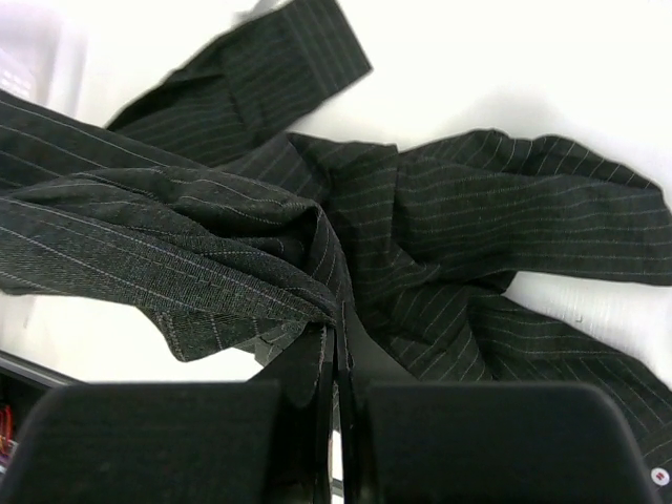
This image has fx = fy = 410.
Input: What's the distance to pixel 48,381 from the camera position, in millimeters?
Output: 466 mm.
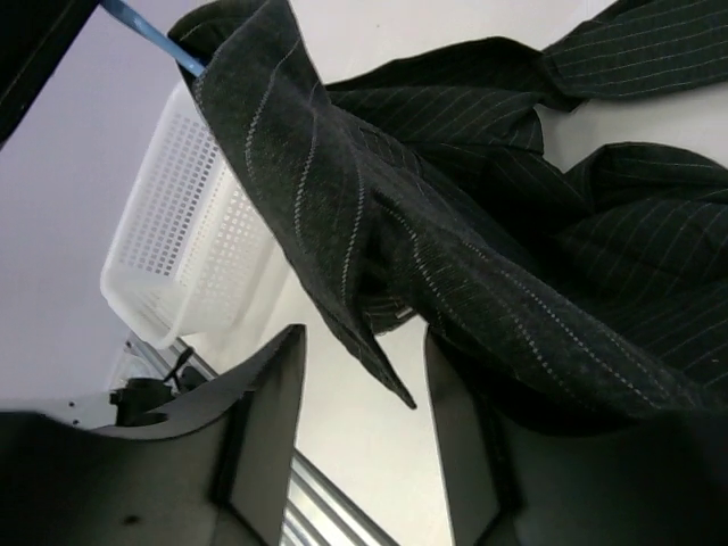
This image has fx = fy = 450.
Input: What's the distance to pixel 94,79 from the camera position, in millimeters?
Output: 634 mm.
